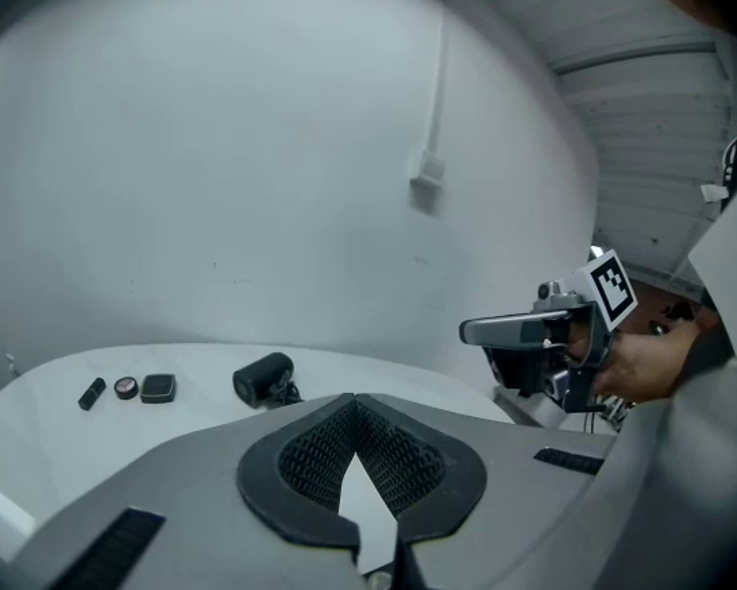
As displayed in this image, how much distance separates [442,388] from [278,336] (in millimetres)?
497

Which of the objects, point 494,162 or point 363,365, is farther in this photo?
point 494,162

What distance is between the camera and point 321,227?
498 millimetres

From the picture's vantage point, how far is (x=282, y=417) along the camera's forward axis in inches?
3.05

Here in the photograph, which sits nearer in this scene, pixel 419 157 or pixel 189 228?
pixel 189 228

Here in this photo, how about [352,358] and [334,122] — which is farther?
[352,358]

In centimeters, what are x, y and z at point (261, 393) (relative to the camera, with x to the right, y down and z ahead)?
(-19.6, 18.5, 32.5)

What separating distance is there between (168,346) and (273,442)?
1.981ft

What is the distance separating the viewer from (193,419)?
254 millimetres

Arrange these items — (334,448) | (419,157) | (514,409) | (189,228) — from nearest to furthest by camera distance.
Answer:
(334,448)
(189,228)
(419,157)
(514,409)

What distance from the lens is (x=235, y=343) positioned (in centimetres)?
49.9

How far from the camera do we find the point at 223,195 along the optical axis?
1.242ft

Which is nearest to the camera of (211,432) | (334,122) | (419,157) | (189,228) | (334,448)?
(211,432)

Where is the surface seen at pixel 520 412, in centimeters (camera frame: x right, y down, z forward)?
(96.7, 72.6, 103.5)

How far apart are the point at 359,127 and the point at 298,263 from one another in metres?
0.40

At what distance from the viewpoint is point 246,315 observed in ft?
1.60

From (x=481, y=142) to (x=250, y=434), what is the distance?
3.044 feet

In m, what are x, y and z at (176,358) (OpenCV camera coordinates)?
(-0.469, 0.159, 0.364)

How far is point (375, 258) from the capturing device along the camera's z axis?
0.58 metres

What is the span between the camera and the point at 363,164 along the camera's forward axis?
48.4 centimetres

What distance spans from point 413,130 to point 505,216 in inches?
20.42

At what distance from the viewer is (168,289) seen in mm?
380

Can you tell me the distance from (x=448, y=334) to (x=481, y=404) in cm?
34.4
